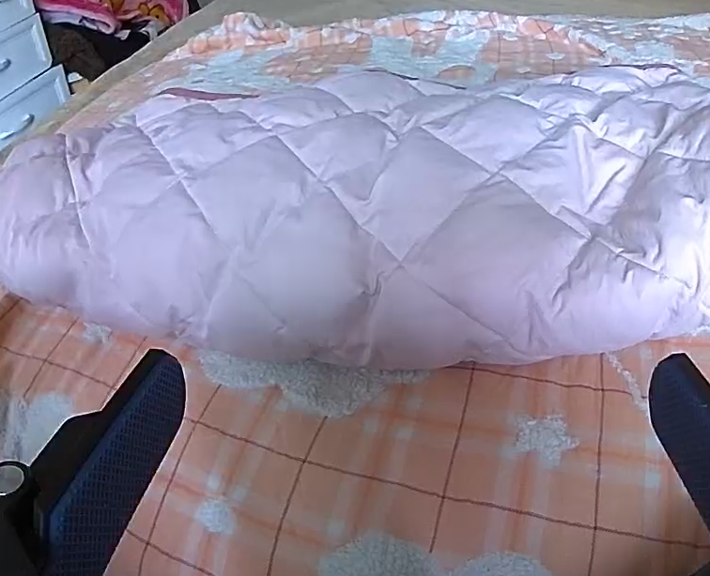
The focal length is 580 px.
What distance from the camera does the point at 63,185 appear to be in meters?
0.39

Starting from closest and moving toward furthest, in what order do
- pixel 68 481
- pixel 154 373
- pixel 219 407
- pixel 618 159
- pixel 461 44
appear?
pixel 68 481
pixel 154 373
pixel 618 159
pixel 219 407
pixel 461 44

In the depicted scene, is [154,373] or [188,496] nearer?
[154,373]

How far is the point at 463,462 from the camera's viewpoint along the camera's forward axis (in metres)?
0.28

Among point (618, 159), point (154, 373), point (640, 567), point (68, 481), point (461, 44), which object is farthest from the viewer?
point (461, 44)

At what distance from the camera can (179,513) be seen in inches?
11.56

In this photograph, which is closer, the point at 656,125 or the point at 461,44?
the point at 656,125

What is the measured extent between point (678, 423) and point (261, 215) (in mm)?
258

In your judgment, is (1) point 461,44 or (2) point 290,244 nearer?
(2) point 290,244

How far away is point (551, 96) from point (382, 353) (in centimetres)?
21.0

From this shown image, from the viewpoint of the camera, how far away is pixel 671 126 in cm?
29.5

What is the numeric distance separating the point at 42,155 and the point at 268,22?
2.170 feet

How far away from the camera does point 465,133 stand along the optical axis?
0.33 meters

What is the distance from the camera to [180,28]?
124.6 centimetres

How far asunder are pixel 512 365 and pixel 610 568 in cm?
13.5

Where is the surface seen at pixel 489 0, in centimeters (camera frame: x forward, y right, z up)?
(97.5, 25.1, 54.3)

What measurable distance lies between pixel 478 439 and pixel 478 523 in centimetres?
4.9

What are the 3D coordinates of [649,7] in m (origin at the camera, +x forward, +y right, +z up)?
(0.825, 0.512, 0.480)

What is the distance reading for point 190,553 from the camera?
0.28 metres

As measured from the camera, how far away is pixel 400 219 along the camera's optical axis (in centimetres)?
29.8

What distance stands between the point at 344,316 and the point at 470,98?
191 mm

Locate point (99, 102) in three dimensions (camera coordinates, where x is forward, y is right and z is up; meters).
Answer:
(0.843, -0.426, 0.285)

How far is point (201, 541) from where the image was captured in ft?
0.92
